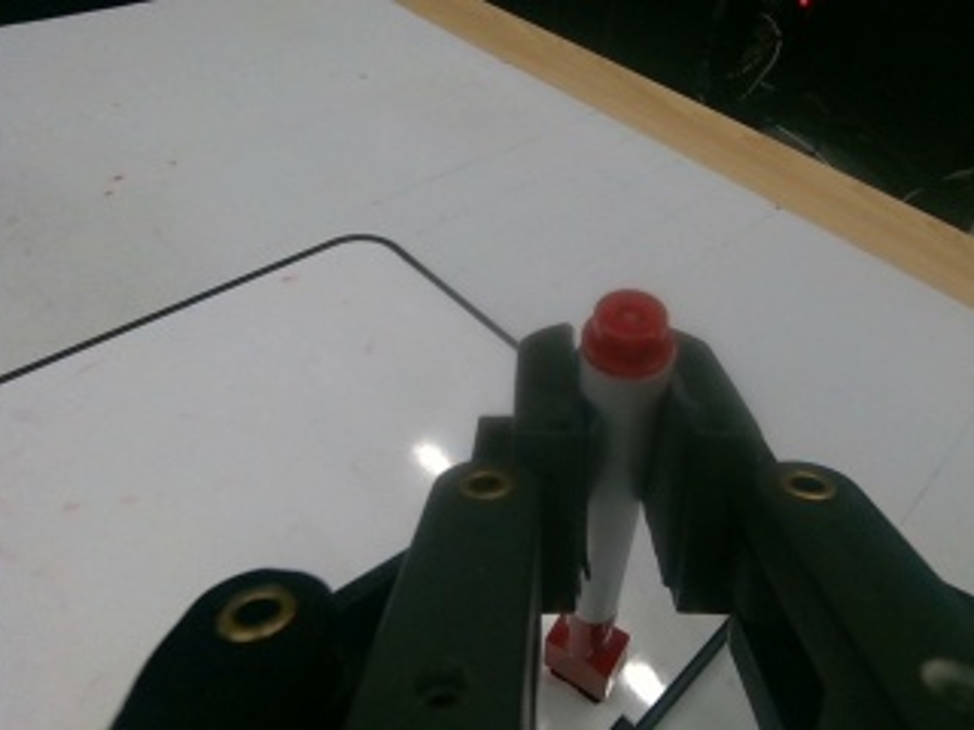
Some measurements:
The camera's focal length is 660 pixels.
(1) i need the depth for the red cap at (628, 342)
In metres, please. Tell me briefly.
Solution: The distance between the lens and the red cap at (628, 342) is 0.083 metres.
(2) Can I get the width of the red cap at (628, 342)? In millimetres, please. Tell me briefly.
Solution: The width across the red cap at (628, 342) works out to 11 millimetres.
